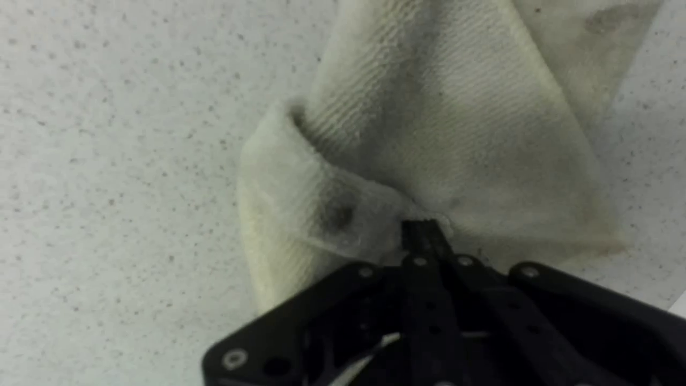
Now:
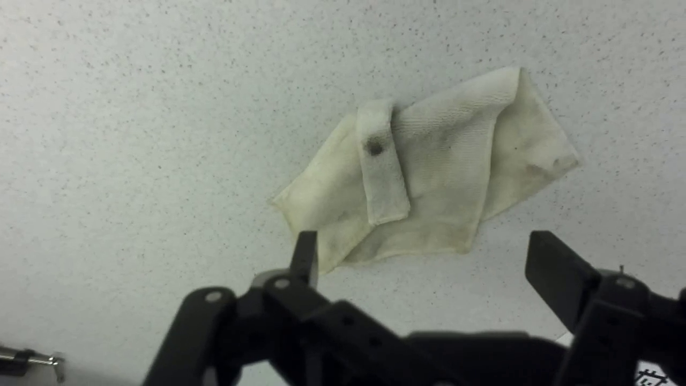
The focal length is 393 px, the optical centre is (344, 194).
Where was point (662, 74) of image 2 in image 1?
out of view
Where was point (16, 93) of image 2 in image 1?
out of view
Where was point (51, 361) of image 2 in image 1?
out of view
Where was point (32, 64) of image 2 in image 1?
out of view
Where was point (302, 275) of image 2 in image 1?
on the gripper
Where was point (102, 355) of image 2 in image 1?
out of view
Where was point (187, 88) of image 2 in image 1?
out of view
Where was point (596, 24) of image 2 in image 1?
out of view
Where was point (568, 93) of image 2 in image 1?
out of view
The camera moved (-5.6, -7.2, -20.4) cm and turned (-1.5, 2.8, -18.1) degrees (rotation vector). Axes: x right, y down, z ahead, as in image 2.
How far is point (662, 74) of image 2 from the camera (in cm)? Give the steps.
In image 1: out of view, so can't triangulate
Depth by eye ≈ 27.5 cm
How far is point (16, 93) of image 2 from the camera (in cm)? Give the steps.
In image 1: out of view, so can't triangulate
Depth by eye ≈ 30.4 cm
